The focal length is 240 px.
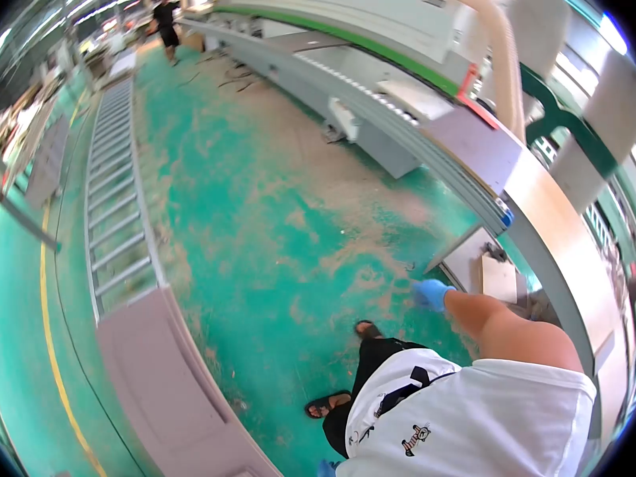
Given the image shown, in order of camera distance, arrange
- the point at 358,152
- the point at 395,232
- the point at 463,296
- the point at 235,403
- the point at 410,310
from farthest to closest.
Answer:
1. the point at 358,152
2. the point at 395,232
3. the point at 410,310
4. the point at 235,403
5. the point at 463,296

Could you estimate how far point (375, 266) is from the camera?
1.54 meters

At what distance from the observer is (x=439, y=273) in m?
1.53

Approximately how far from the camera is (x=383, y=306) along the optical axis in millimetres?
1440

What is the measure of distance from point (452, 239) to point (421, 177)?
560 millimetres

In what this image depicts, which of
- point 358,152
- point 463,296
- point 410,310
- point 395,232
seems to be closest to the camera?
point 463,296

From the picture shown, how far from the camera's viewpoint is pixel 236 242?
154.1cm

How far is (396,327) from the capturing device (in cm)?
138.5

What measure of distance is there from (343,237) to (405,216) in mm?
527

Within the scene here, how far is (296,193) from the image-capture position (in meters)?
1.78

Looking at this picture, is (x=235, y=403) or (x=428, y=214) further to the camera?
(x=428, y=214)

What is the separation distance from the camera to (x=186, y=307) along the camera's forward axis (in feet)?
4.33

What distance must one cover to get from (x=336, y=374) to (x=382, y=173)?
4.906 ft

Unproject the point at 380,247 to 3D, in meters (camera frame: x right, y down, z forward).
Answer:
(0.418, 0.059, 1.596)

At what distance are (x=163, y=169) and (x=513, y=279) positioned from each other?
2877 mm

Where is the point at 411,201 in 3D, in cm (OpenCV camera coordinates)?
(73.0, -28.2, 179.3)

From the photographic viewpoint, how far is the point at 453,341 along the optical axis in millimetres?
1290

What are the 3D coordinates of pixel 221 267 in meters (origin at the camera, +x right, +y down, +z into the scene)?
(-0.617, 0.185, 1.464)

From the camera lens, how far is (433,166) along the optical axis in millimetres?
834

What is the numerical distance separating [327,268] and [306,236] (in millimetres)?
259

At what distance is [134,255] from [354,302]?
161.7 cm

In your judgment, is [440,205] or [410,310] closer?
[410,310]

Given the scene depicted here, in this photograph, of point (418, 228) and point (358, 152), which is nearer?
point (418, 228)
